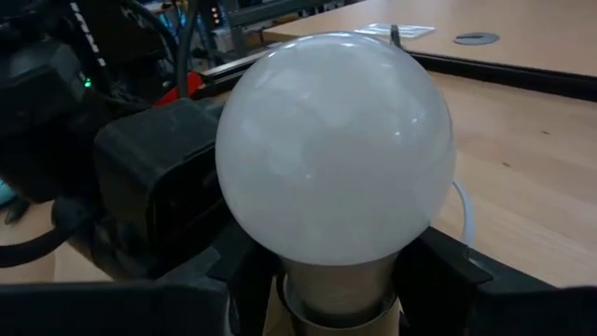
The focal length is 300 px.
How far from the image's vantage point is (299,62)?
0.065 m

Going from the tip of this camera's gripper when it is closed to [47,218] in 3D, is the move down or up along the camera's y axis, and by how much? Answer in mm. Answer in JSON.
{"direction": "down", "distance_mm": 34}

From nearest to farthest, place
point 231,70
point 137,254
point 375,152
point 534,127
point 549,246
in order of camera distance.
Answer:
1. point 375,152
2. point 137,254
3. point 549,246
4. point 534,127
5. point 231,70

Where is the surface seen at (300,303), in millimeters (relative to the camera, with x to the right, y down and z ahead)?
(0, 40, 89)

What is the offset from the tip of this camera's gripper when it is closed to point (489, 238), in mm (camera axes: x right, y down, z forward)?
(119, 30, 98)

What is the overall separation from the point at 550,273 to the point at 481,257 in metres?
0.162

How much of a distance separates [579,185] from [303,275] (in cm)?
26.7

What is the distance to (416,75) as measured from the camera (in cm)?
6.5

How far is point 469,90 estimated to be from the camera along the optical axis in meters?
0.394

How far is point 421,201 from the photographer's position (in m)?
0.061

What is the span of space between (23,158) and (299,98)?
141mm

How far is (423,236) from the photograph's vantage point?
0.080 m

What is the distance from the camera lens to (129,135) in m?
0.117

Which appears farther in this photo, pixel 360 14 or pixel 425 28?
pixel 360 14

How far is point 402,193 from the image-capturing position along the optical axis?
59 mm

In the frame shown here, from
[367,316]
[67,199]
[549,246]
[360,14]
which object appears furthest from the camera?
[360,14]

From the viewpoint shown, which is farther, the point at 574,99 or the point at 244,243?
the point at 574,99

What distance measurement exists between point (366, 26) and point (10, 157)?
2.651ft

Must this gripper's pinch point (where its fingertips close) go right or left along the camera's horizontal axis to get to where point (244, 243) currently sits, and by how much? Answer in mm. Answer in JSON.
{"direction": "left", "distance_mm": 25}

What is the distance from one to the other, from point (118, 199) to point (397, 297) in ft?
0.356

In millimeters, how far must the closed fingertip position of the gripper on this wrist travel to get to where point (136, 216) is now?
73

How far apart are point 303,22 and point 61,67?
96.8 cm

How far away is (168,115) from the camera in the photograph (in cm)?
13.3

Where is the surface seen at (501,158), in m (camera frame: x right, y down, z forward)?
(0.183, -0.010, 0.274)

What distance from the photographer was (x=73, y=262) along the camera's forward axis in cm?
25.8

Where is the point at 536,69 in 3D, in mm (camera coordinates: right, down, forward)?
(297, -125, 376)

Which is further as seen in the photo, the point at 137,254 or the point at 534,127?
the point at 534,127
